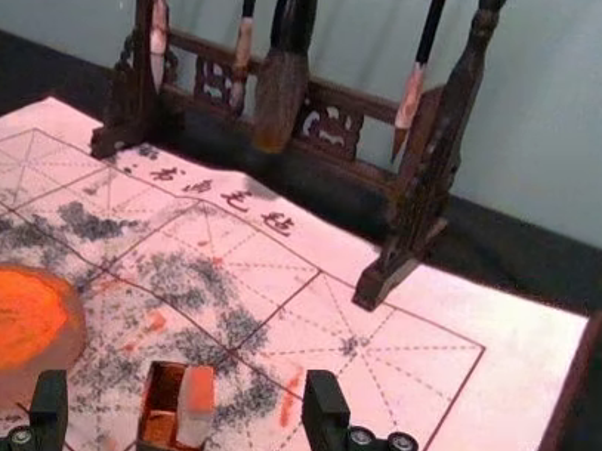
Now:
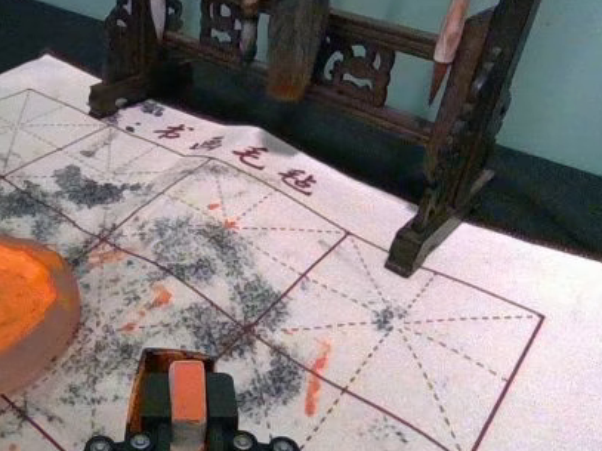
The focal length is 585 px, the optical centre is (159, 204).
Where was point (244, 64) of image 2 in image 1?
[233, 118]
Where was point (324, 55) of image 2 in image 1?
[303, 114]
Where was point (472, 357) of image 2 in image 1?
[423, 380]
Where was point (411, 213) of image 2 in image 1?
[376, 255]
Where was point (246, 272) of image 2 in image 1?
[231, 303]
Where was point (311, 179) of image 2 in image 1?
[289, 222]
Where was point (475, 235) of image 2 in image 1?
[430, 276]
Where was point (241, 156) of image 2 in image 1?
[228, 198]
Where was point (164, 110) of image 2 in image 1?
[159, 154]
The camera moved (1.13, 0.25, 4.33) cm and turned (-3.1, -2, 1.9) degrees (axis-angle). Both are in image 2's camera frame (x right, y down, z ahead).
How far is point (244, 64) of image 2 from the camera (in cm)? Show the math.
Same point in image 1: (233, 118)
Lens distortion: small
Corrected for the turn = (233, 118) rotated by (3.1, 2, -1.9) degrees = (251, 82)
Shift in y = 82 - 64 = 18 px
Pixels from centre = 82 - 204 = -122 px
Depth = (focal length * move down - pixels from centre * move ahead) / shift = (585 * 0.25 - (-122) * 4.33) / 18 = (146.25 - (-528.26)) / 18 = 674.51 / 18 = 37.5 cm
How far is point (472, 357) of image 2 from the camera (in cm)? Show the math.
Same point in image 1: (423, 380)
Lens distortion: small
Corrected for the turn = (423, 380) rotated by (3.1, 2, -1.9) degrees = (449, 339)
Shift in x = 449 - 472 = -23 px
Pixels from centre = 449 - 159 = 290 px
Depth = (focal length * move right - pixels from centre * move ahead) / shift = (585 * 1.13 - 290 * 4.33) / (-23) = (661.05 - 1255.7) / (-23) = -594.65 / (-23) = 25.9 cm
